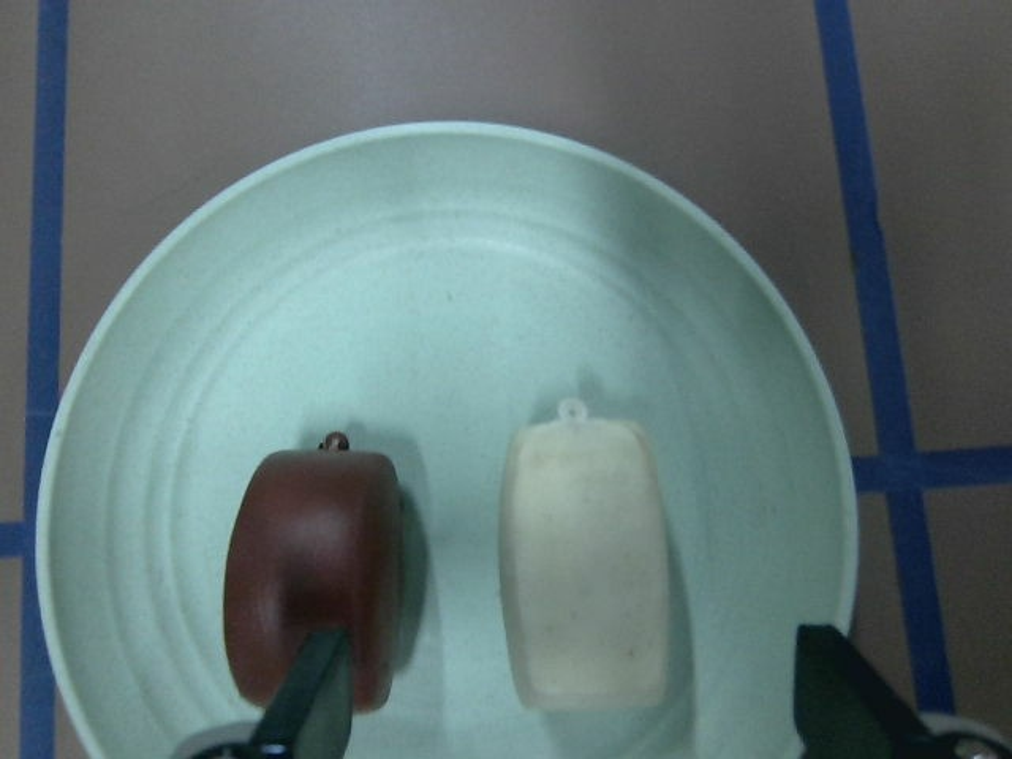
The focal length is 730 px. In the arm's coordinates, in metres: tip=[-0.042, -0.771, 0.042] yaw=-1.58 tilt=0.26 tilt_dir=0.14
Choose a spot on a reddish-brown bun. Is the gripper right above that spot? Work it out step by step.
Reddish-brown bun: at (318, 571)
Where the gripper would land: (566, 644)
Gap right in the picture ~ -0.055 m
Gap up in the picture ~ 0.016 m
Picture right, in the arm's axes = (cos(yaw), sin(yaw)) = (cos(-1.58), sin(-1.58)) = (-0.009, -1.000)
Picture up, in the arm's axes = (-sin(yaw), cos(yaw)) = (1.000, -0.009)
Move = gap right * picture right + gap up * picture up = -0.055 * (-0.009, -1.000) + 0.016 * (1.000, -0.009) = (0.016, 0.055) m
Target = tip + move = (-0.042, -0.771) + (0.016, 0.055) = (-0.026, -0.716) m
Distance to move = sqrt(0.016**2 + 0.055**2) = 0.057 m
Lined up (within 0.02 m)? 0.057 >= 0.02, so no
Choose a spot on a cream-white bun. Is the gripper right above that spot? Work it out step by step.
Cream-white bun: at (585, 560)
Where the gripper would land: (566, 644)
Gap right in the picture ~ 0.004 m
Gap up in the picture ~ 0.019 m
Picture right, in the arm's axes = (cos(yaw), sin(yaw)) = (cos(-1.58), sin(-1.58)) = (-0.009, -1.000)
Picture up, in the arm's axes = (-sin(yaw), cos(yaw)) = (1.000, -0.009)
Move = gap right * picture right + gap up * picture up = 0.004 * (-0.009, -1.000) + 0.019 * (1.000, -0.009) = (0.019, -0.004) m
Target = tip + move = (-0.042, -0.771) + (0.019, -0.004) = (-0.023, -0.775) m
Distance to move = sqrt(0.019**2 + (-0.004)**2) = 0.019 m
Lined up (within 0.02 m)? 0.019 < 0.02, so yes
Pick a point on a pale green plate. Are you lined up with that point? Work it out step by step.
Pale green plate: at (445, 269)
Where the gripper would land: (566, 644)
Gap right in the picture ~ -0.032 m
Gap up in the picture ~ 0.097 m
Picture right, in the arm's axes = (cos(yaw), sin(yaw)) = (cos(-1.58), sin(-1.58)) = (-0.009, -1.000)
Picture up, in the arm's axes = (-sin(yaw), cos(yaw)) = (1.000, -0.009)
Move = gap right * picture right + gap up * picture up = -0.032 * (-0.009, -1.000) + 0.097 * (1.000, -0.009) = (0.097, 0.031) m
Target = tip + move = (-0.042, -0.771) + (0.097, 0.031) = (0.055, -0.740) m
Distance to move = sqrt(0.097**2 + 0.031**2) = 0.102 m
Lined up (within 0.02 m)? 0.102 >= 0.02, so no
